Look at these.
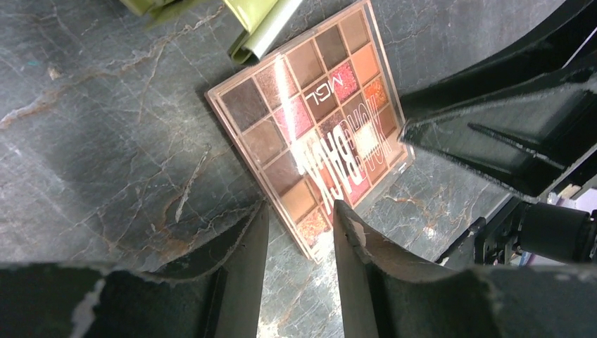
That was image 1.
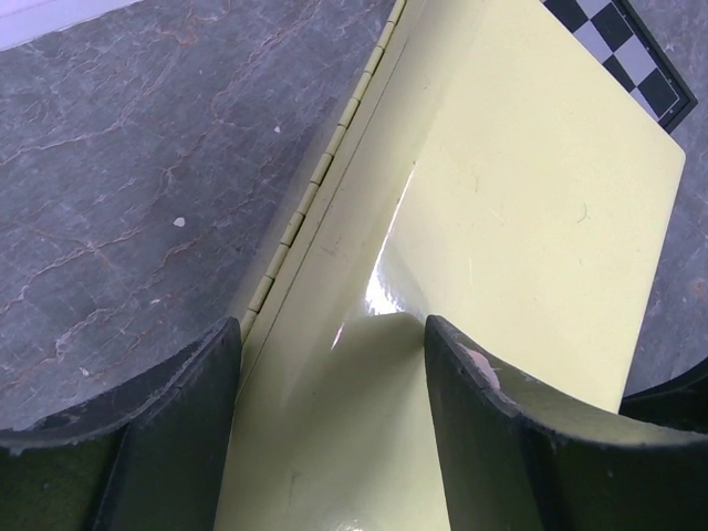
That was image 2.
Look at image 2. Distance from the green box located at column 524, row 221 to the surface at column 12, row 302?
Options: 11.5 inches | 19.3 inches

11.5 inches

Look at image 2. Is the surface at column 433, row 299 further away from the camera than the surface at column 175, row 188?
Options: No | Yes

No

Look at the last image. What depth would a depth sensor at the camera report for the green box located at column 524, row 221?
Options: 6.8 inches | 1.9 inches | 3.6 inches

6.8 inches

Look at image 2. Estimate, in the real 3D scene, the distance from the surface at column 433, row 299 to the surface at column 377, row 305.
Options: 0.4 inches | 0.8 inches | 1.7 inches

0.8 inches

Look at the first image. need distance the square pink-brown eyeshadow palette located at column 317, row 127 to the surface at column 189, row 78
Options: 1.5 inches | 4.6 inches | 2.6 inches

2.6 inches

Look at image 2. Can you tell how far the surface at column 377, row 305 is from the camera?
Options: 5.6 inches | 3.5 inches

5.6 inches

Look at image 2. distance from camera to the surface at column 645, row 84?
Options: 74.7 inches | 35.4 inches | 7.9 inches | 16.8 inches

16.8 inches

